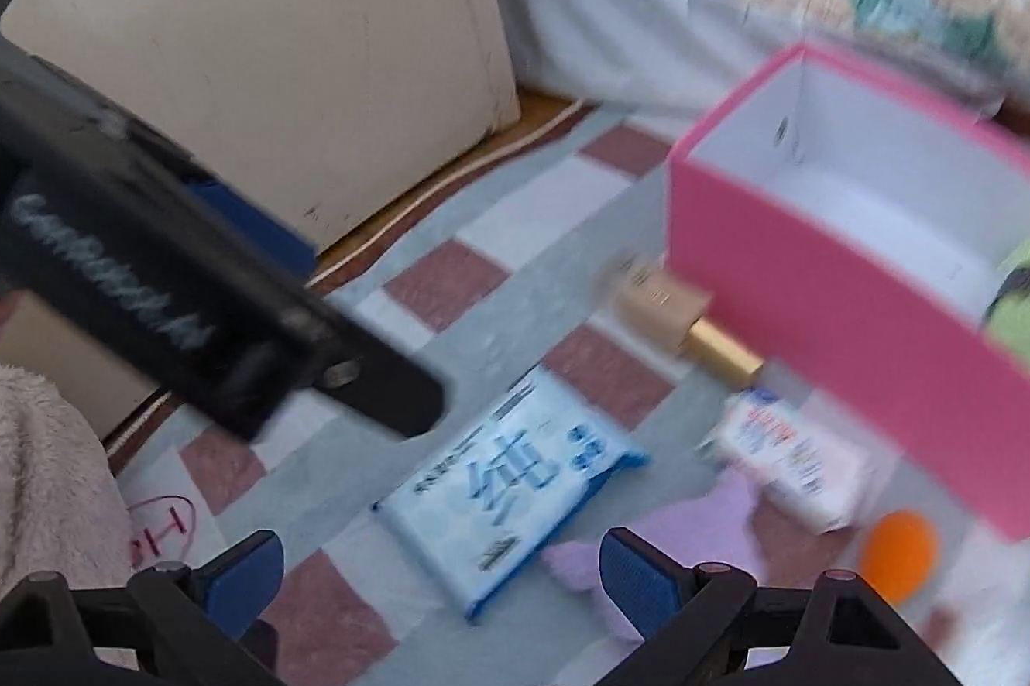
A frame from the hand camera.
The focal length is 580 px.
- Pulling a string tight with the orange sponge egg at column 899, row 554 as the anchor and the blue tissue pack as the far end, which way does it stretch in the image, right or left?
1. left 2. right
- 1
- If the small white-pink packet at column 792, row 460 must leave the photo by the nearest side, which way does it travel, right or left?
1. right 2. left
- 1
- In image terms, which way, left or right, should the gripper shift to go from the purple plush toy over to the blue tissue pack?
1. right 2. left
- 2
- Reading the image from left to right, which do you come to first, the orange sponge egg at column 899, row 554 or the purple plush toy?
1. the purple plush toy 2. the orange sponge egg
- 1
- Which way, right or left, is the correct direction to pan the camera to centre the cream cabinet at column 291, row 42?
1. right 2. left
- 2
